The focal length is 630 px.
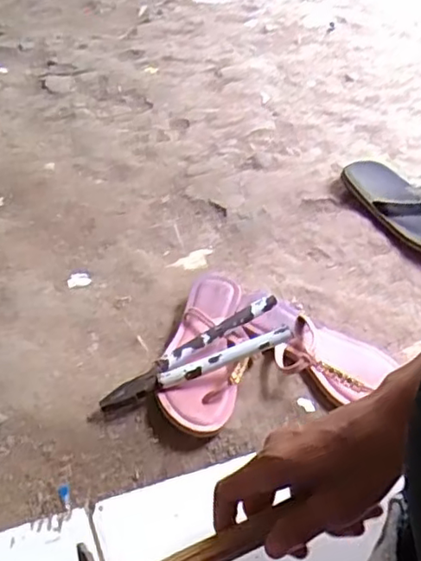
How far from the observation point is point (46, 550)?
0.458 meters

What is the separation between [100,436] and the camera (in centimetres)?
64.5

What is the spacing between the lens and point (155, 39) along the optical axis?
145.6 centimetres

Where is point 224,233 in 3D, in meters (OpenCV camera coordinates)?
(0.020, -0.068, 0.913)

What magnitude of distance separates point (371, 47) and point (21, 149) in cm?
83.0

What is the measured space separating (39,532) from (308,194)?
0.652 m

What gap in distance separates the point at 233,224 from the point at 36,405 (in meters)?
0.403

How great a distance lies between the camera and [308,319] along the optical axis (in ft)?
2.487

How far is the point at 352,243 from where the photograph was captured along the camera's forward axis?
2.906ft

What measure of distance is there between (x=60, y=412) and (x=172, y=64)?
0.897 meters

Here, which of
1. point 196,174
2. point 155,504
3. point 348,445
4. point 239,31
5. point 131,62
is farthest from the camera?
point 239,31

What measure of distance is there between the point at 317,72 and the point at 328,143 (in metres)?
0.325

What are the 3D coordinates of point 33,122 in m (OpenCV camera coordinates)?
(-0.334, -0.299, 1.167)

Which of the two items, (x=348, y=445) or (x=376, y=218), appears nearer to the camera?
(x=348, y=445)

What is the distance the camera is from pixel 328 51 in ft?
4.612

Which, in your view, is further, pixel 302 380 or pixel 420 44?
pixel 420 44

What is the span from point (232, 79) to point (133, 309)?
0.684 metres

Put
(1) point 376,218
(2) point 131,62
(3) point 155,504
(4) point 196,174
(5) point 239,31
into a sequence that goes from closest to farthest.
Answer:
(3) point 155,504, (1) point 376,218, (4) point 196,174, (2) point 131,62, (5) point 239,31

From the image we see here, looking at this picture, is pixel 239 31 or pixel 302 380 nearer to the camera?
pixel 302 380

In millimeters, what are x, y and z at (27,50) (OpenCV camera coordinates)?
(-418, -524, 1407)

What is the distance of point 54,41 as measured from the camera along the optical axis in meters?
1.456

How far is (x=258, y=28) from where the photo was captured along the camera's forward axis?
1.491 meters

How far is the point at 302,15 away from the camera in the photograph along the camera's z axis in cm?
156.9
